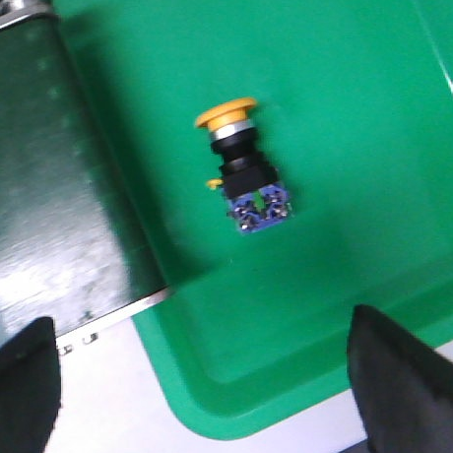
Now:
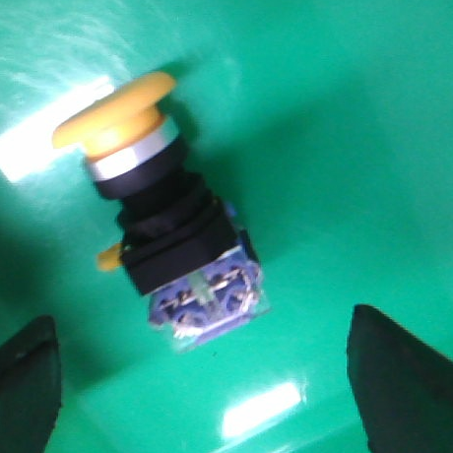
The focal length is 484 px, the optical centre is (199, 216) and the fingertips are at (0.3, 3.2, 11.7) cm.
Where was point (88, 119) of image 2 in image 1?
[216, 109]
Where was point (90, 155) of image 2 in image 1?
[212, 129]
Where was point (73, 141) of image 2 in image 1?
[206, 120]
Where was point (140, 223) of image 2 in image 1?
[231, 162]
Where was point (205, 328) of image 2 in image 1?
[258, 224]
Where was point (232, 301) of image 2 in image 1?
[273, 212]
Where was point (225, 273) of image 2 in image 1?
[272, 194]
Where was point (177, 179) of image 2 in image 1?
[249, 147]
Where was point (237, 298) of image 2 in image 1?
[276, 211]
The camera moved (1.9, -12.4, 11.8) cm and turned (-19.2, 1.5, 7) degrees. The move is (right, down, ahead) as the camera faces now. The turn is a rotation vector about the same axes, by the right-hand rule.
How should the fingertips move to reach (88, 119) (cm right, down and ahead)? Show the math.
In image 1: (216, 109)
Lens distortion: small
With the camera's turn undone = (216, 109) rotated by (19.2, -1.5, -7) degrees = (179, -83)
Shift in y = -83 − 119 = -202 px
Pixels from centre = -83 − 216 = -299 px
Depth = (focal length × move down − pixels from centre × move ahead) ÷ shift = (484 × (-12.4) − (-299) × 11.8) ÷ (-202) = (-6001.6 − (-3528.2)) ÷ (-202) = -2473.4 ÷ (-202) = 12.2 cm
Right of the camera = (x − centre x) × depth ÷ focal length = (88 − 199) × 12.2 ÷ 484 = -2.8 cm
Down from the camera = (y − centre y) × depth ÷ focal length = (119 − 216) × 12.2 ÷ 484 = -2.4 cm
Offset = (right, down, depth) − fingertips = (-2.8, -2.4, 12.2) − (0.3, 3.2, 11.7) = (-3.1, -5.6, 0.5) cm
Between the fingers? no
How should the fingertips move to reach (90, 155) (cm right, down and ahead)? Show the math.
In image 1: (212, 129)
Lens distortion: small
With the camera's turn undone = (212, 129) rotated by (19.2, -1.5, -7) degrees = (177, -56)
Shift in y = -56 − 155 = -211 px
Pixels from centre = -56 − 216 = -272 px
Depth = (focal length × move down − pixels from centre × move ahead) ÷ shift = (484 × (-12.4) − (-272) × 11.8) ÷ (-211) = (-6001.6 − (-3209.6)) ÷ (-211) = -2792 ÷ (-211) = 13.2 cm
Right of the camera = (x − centre x) × depth ÷ focal length = (90 − 199) × 13.2 ÷ 484 = -3.0 cm
Down from the camera = (y − centre y) × depth ÷ focal length = (155 − 216) × 13.2 ÷ 484 = -1.7 cm
Offset = (right, down, depth) − fingertips = (-3.0, -1.7, 13.2) − (0.3, 3.2, 11.7) = (-3.3, -4.9, 1.5) cm
Between the fingers? no
